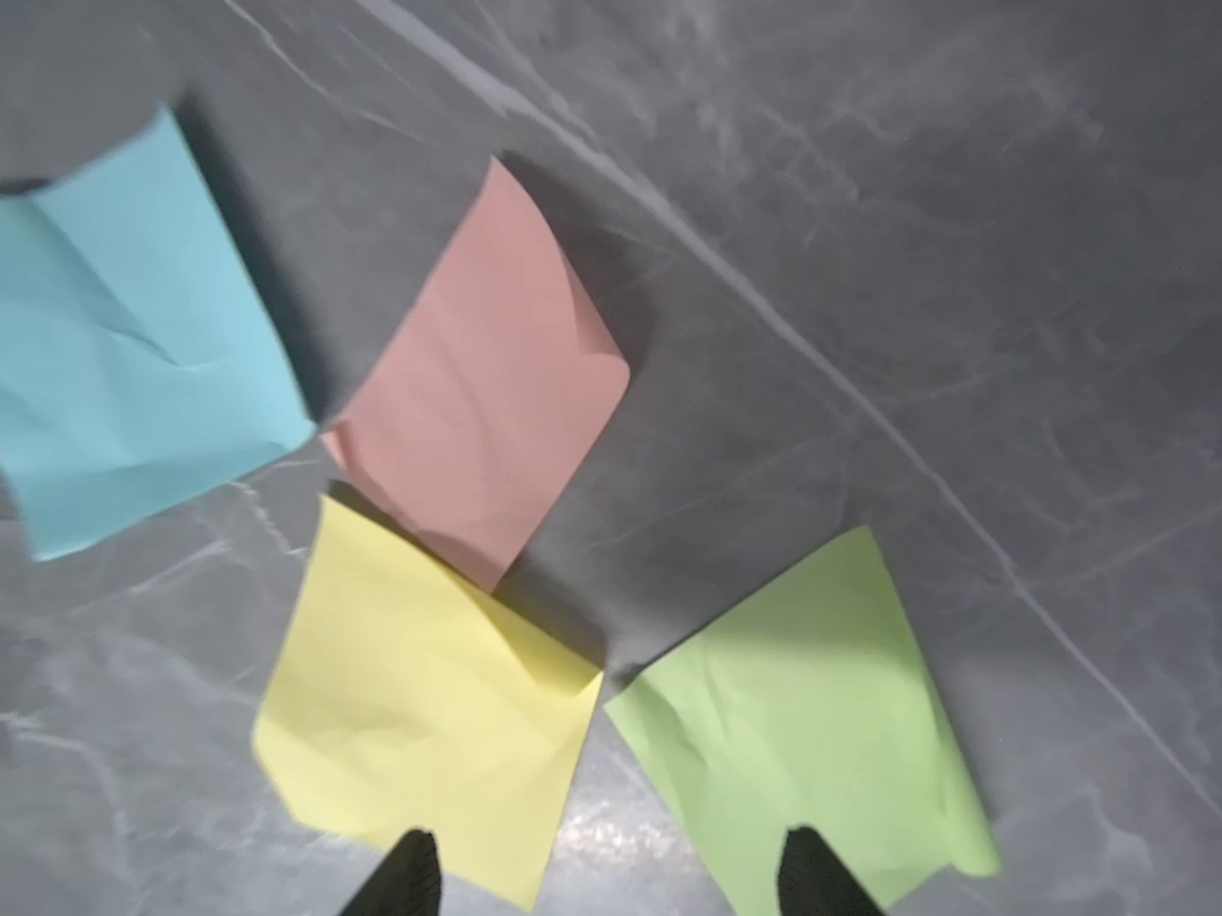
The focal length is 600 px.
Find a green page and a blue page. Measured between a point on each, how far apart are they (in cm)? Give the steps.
Green page: pixel (783, 722), depth ≈ 14.1 cm
Blue page: pixel (76, 302), depth ≈ 14.6 cm
Gap in the image plane ≈ 19.5 cm
Depth gap = 14.6 - 14.1 = 0.5 cm
Distance = √(gap in the image plane² + depth gap²) = √(19.5² + 0.5²) = 19.5 cm
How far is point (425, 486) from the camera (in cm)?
14.3
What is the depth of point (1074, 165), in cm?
12.5
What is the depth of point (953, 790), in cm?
13.8
